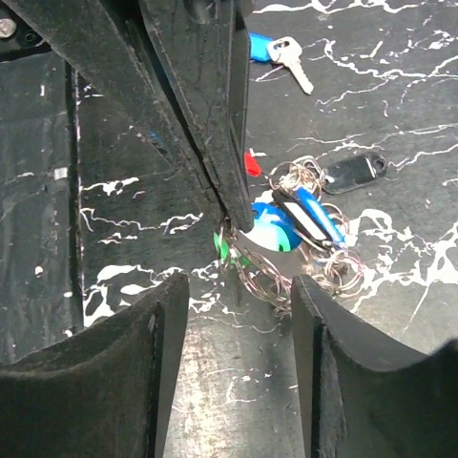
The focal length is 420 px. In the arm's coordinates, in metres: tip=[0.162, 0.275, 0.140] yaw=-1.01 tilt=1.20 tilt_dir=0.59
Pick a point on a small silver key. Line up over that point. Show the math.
Small silver key: at (284, 52)
Where the gripper would land: (262, 322)
Gap right in the picture ≈ 0.021 m
Gap up in the picture ≈ 0.203 m
Picture right, in the arm's axes = (cos(yaw), sin(yaw)) = (cos(-1.01), sin(-1.01)) = (0.532, -0.847)
Picture up, in the arm's axes = (-sin(yaw), cos(yaw)) = (0.847, 0.532)
Move = gap right * picture right + gap up * picture up = 0.021 * (0.532, -0.847) + 0.203 * (0.847, 0.532) = (0.183, 0.090) m
New position = tip + move = (0.162, 0.275) + (0.183, 0.090) = (0.345, 0.365) m
Length of the move = sqrt(0.183^2 + 0.090^2) = 0.204 m
Lined up to begin with (within 0.02 m)? 0.204 >= 0.02, so no
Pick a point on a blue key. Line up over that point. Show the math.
Blue key: at (260, 40)
Where the gripper would land: (262, 322)
Gap right in the picture ≈ 0.003 m
Gap up in the picture ≈ 0.213 m
Picture right, in the arm's axes = (cos(yaw), sin(yaw)) = (cos(-1.01), sin(-1.01)) = (0.532, -0.847)
Picture up, in the arm's axes = (-sin(yaw), cos(yaw)) = (0.847, 0.532)
Move = gap right * picture right + gap up * picture up = 0.003 * (0.532, -0.847) + 0.213 * (0.847, 0.532) = (0.182, 0.111) m
New position = tip + move = (0.162, 0.275) + (0.182, 0.111) = (0.344, 0.386) m
Length of the move = sqrt(0.182^2 + 0.111^2) = 0.213 m
Lined up to begin with (within 0.02 m)? 0.213 >= 0.02, so no
